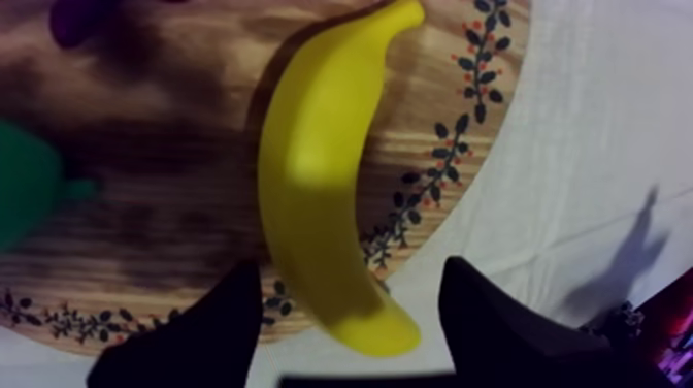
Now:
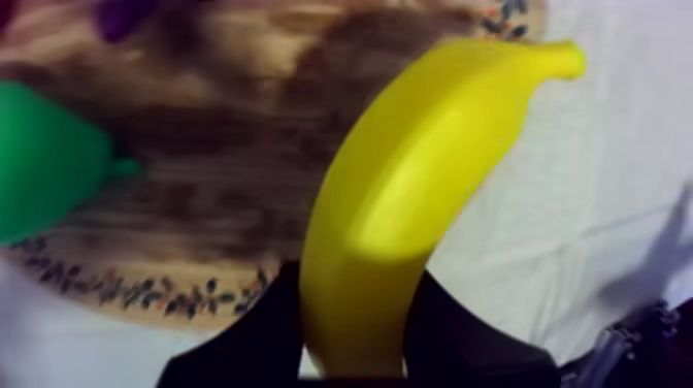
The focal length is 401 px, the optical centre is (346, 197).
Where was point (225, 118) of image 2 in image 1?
[188, 132]
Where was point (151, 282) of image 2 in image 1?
[108, 313]
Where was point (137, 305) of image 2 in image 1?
[96, 337]
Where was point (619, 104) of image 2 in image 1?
[591, 115]
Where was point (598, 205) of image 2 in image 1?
[568, 215]
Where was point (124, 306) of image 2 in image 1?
[81, 338]
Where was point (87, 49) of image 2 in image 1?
[35, 53]
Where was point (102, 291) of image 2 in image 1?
[56, 323]
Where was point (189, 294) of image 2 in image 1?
[150, 325]
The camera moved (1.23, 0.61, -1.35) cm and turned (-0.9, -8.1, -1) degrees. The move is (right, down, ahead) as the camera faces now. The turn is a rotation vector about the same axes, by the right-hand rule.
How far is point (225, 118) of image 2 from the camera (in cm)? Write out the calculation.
Match in image 1: (188, 132)
Lens distortion: too large to triangulate
Depth by eye ≈ 15.9 cm
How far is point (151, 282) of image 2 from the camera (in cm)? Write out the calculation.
Match in image 1: (108, 313)
Lens distortion: too large to triangulate
Depth by eye ≈ 18.6 cm
